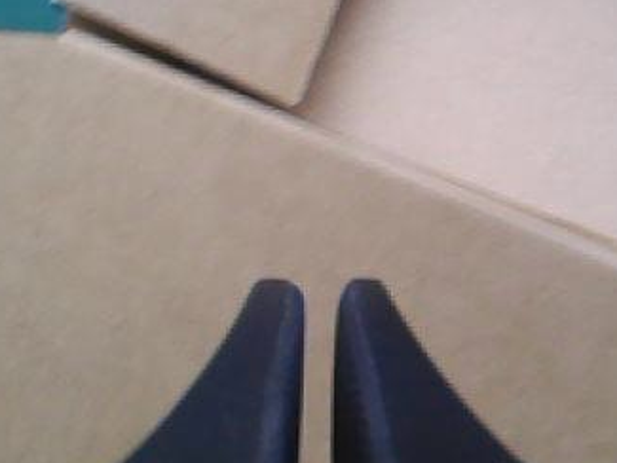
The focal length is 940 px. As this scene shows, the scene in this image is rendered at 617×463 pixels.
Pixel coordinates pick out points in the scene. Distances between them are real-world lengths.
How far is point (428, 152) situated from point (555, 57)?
0.066 m

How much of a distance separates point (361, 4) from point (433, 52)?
4.0 cm

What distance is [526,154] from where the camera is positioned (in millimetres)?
385

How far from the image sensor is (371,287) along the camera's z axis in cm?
11.8

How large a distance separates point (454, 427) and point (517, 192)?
1.007 feet

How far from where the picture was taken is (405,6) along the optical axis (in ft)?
1.330

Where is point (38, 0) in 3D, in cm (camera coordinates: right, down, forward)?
(-13.2, -11.2, 44.8)

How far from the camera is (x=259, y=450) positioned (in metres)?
0.083

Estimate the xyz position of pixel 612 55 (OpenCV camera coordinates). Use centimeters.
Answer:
(12.5, -7.2, 38.2)

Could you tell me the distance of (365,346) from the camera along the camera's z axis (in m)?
0.102

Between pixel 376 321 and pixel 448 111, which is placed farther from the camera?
pixel 448 111

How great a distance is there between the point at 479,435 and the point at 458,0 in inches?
13.32

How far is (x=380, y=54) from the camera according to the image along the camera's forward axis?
0.405 m

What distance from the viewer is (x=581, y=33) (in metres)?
0.386

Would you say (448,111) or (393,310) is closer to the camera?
(393,310)

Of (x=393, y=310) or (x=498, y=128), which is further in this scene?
(x=498, y=128)

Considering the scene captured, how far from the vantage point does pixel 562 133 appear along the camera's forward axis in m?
0.383
